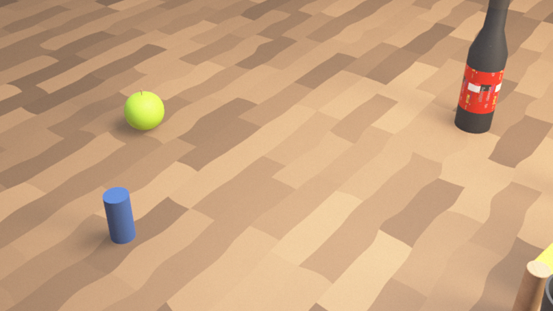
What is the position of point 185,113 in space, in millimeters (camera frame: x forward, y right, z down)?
(1097, -161, -75)

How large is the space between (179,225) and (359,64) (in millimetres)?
570

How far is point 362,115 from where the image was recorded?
43.07 inches

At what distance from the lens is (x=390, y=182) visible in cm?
94.0

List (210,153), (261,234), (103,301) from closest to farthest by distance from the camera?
1. (103,301)
2. (261,234)
3. (210,153)

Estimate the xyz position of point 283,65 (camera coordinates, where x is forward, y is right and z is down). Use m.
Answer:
(1.246, 0.014, -0.181)

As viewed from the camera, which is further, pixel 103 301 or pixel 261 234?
pixel 261 234

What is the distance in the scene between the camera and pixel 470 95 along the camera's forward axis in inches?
39.96

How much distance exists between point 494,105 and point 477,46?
0.365 feet

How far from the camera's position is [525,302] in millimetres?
702

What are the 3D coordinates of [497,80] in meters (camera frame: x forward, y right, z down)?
(0.993, 0.350, -0.119)

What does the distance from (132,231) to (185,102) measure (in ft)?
1.18

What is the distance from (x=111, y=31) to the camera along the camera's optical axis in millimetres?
1373

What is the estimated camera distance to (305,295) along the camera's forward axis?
0.76 m

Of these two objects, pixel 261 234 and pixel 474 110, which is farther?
pixel 474 110

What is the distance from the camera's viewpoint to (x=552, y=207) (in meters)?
0.90

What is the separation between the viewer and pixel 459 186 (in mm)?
933

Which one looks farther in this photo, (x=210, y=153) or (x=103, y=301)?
(x=210, y=153)

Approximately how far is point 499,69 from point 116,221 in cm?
62.6

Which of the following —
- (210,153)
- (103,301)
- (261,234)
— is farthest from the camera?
(210,153)

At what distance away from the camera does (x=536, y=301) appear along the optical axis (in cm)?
69.6

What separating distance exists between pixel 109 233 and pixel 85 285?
0.08m

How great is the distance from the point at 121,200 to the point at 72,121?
0.34 m
